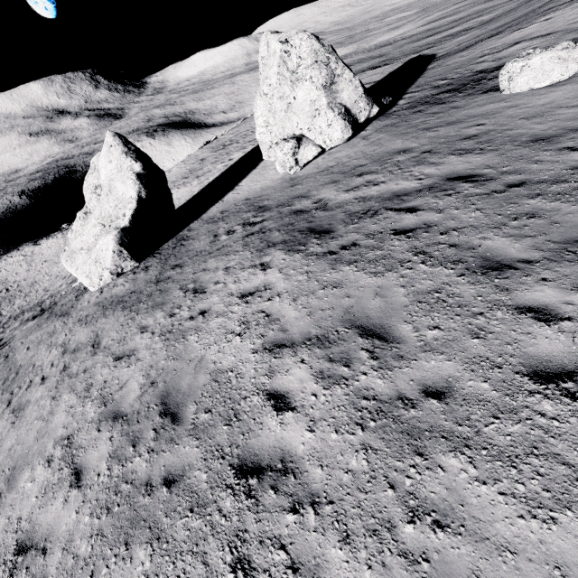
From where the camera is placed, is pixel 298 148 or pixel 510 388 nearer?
pixel 510 388

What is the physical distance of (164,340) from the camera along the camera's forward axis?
7.71 m

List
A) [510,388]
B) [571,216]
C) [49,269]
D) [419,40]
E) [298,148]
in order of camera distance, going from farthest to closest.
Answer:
[419,40] > [49,269] > [298,148] > [571,216] > [510,388]

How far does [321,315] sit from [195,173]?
32411mm

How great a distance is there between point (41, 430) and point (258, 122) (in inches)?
612

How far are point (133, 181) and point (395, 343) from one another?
49.8ft

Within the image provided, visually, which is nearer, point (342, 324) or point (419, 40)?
point (342, 324)

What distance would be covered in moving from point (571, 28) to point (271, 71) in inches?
669

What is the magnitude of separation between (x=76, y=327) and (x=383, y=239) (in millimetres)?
12273

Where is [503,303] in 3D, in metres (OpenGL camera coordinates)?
(3.38, -0.23, -4.55)

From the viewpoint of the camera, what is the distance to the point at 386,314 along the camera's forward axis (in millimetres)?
5188

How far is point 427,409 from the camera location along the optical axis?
3.78 m

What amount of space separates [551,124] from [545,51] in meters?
4.92

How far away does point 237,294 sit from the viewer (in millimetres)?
7637

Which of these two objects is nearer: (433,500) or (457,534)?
(457,534)

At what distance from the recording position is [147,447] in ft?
16.9

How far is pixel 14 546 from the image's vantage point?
482 cm

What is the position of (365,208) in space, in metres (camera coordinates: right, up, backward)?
(2.28, 2.41, -8.62)

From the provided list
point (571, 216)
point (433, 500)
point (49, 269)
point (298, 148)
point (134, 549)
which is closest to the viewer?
point (433, 500)

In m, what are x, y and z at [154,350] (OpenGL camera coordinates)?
(-3.48, -1.60, -7.50)

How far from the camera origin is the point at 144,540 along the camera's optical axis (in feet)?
12.9

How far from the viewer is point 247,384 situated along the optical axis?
5.29 meters

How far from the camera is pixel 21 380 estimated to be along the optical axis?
34.2ft
